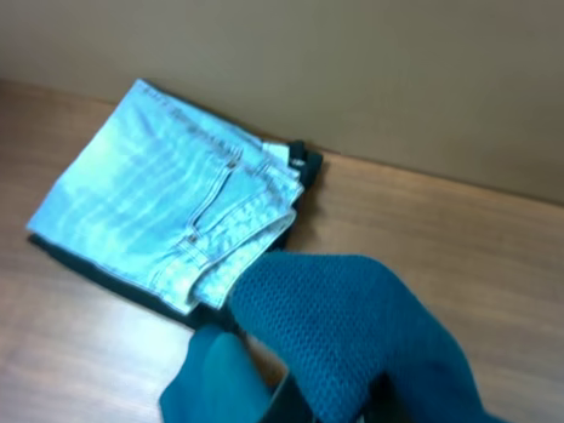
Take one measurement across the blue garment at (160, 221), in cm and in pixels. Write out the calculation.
Physical span ≈ 22.9 cm
Edges: (126, 281), (219, 118)
Span in the image = √((219 − 126)² + (281 − 118)²) = 188 px
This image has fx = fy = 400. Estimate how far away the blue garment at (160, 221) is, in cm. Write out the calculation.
Depth = focal length × physical span / span in the image = 400 × 22.9 / 188 = 48.7 cm
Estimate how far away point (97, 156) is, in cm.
48.2
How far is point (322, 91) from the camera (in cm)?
45.4
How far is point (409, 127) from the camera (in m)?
0.473
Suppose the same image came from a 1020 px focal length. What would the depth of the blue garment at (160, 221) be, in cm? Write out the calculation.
Depth = focal length × physical span / span in the image = 1020 × 22.9 / 188 = 124.2 cm
